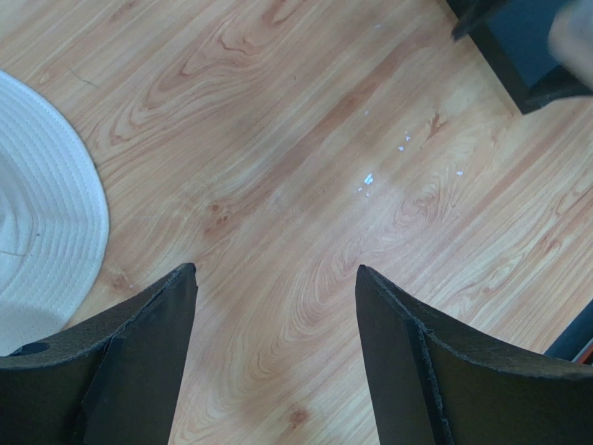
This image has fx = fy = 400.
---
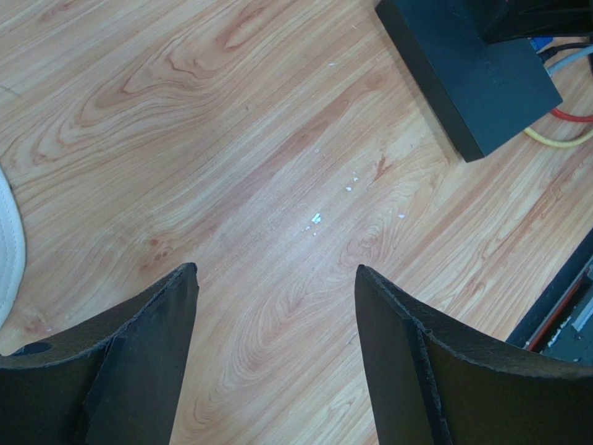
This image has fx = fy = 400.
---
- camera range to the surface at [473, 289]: 15 inches
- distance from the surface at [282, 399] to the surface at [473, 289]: 8 inches
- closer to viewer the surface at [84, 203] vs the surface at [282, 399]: the surface at [84, 203]
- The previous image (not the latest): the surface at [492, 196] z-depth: 14 inches
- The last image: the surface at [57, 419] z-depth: 2 inches
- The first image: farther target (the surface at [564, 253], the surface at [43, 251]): the surface at [564, 253]
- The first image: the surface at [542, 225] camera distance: 14 inches
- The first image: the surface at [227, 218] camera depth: 12 inches
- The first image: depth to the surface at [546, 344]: 14 inches
